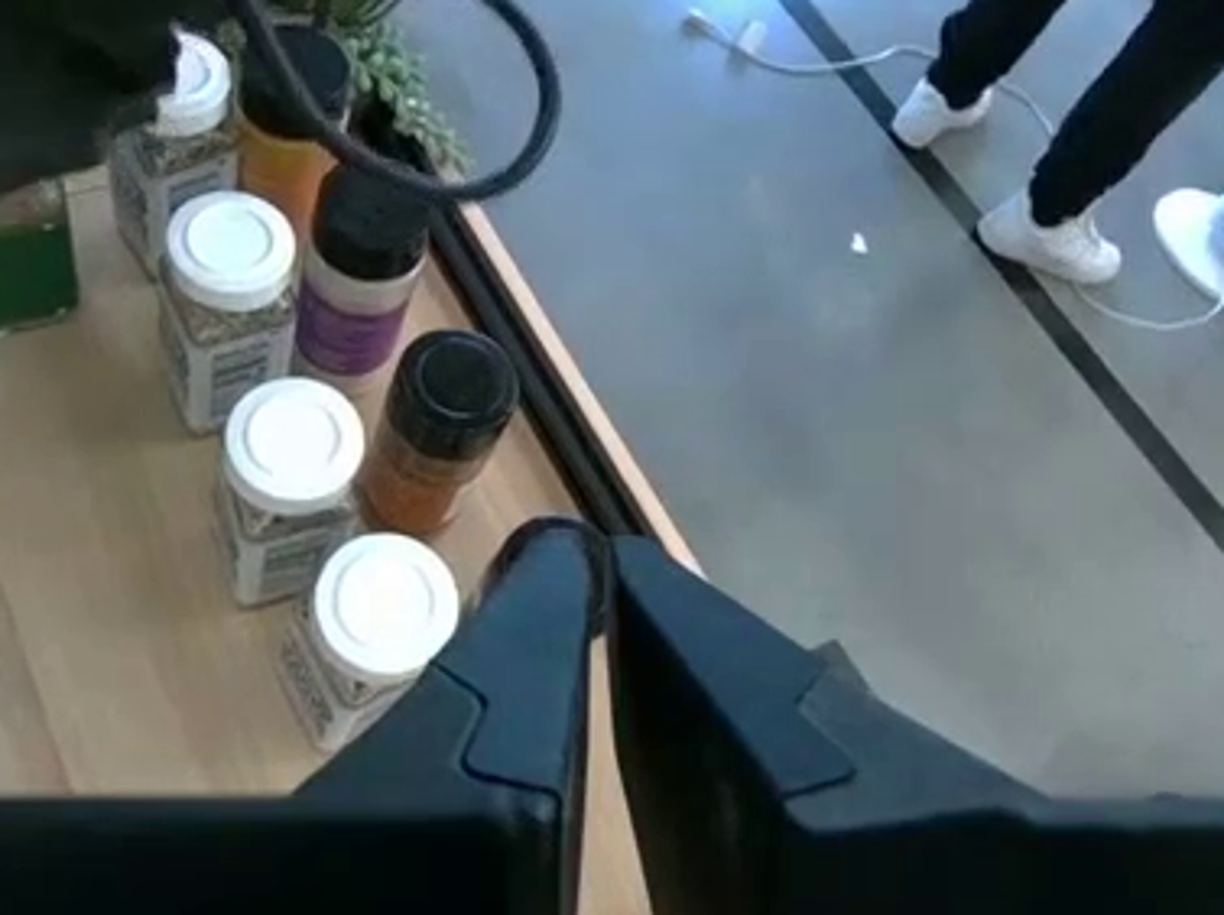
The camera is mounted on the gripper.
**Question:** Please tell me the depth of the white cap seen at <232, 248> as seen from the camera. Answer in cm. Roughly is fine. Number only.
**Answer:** 37

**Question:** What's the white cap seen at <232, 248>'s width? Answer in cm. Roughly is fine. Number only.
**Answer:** 4

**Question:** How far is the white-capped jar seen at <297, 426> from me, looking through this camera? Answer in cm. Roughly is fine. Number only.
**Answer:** 34

